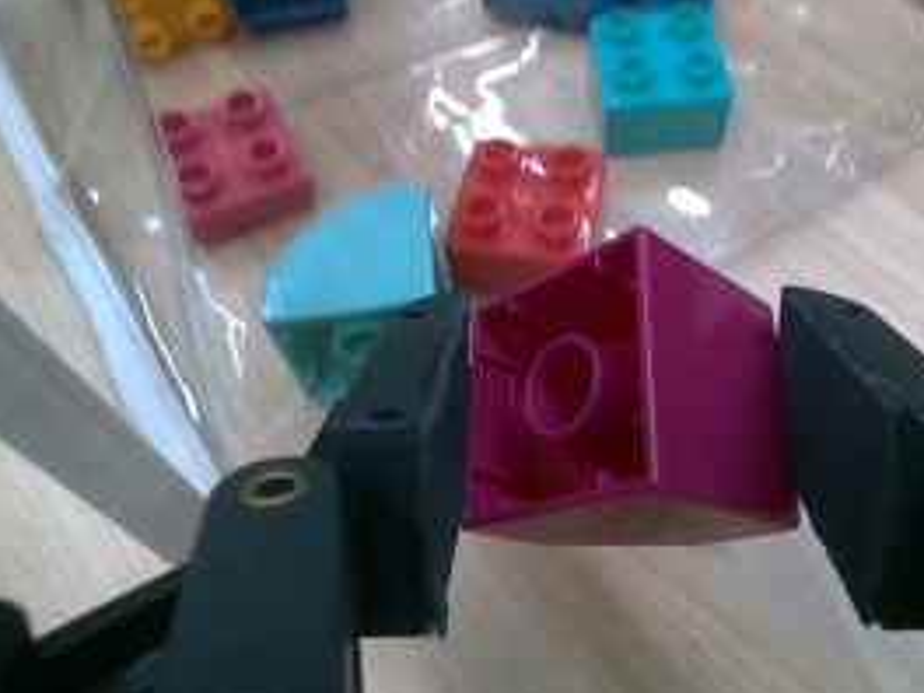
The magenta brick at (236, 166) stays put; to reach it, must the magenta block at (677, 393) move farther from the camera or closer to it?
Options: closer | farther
farther
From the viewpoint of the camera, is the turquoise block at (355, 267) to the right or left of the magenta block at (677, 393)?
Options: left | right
left
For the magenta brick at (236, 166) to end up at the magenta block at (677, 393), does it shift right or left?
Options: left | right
right
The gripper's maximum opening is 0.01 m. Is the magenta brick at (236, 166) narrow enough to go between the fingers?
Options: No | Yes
No
